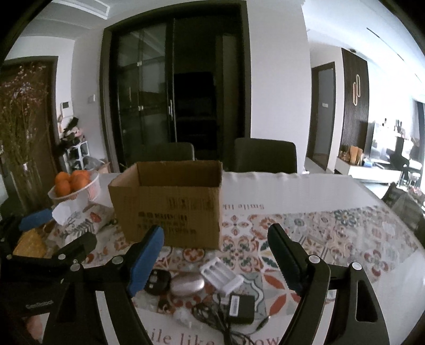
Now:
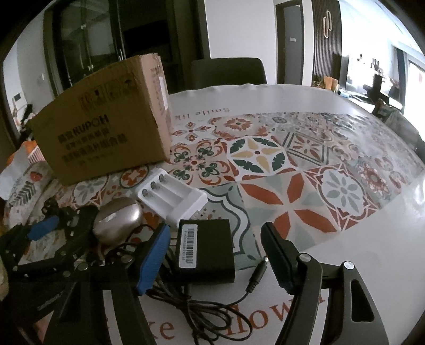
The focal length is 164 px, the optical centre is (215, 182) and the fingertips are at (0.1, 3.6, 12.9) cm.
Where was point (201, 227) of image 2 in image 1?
[241, 298]
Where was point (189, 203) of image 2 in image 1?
[233, 283]
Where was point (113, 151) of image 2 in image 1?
[182, 236]
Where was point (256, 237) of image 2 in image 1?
[266, 305]
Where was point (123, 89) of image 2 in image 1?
[203, 206]
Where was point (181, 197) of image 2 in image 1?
[229, 279]
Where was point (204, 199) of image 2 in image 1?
[241, 281]
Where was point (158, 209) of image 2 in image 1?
[214, 283]
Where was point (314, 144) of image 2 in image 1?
[318, 246]
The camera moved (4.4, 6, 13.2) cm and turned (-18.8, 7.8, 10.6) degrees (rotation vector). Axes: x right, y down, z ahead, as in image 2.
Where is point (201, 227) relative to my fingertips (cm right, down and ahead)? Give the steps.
Match in image 1: (241, 298)
Lens distortion: too large to triangulate
Depth ~ 12.2 cm
Right of the camera = (x - centre x) * depth / focal length = (201 - 215) * 12.2 / 164 = -1.0 cm
Down from the camera = (y - centre y) * depth / focal length = (227 - 182) * 12.2 / 164 = 3.3 cm
Offset = (right, down, depth) - fingertips = (-1.0, 3.3, 12.2) - (0.1, 3.6, 12.9) = (-1.1, -0.3, -0.7) cm
Would closing now pinch that exact spot? yes
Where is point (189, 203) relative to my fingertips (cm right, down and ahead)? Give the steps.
Match in image 1: (233, 283)
Lens distortion: too large to triangulate
Depth ~ 15.5 cm
Right of the camera = (x - centre x) * depth / focal length = (189 - 215) * 15.5 / 164 = -2.5 cm
Down from the camera = (y - centre y) * depth / focal length = (203 - 182) * 15.5 / 164 = 2.0 cm
Offset = (right, down, depth) - fingertips = (-2.5, 2.0, 15.5) - (0.1, 3.6, 12.9) = (-2.6, -1.6, 2.6) cm
Would closing now pinch that exact spot? no
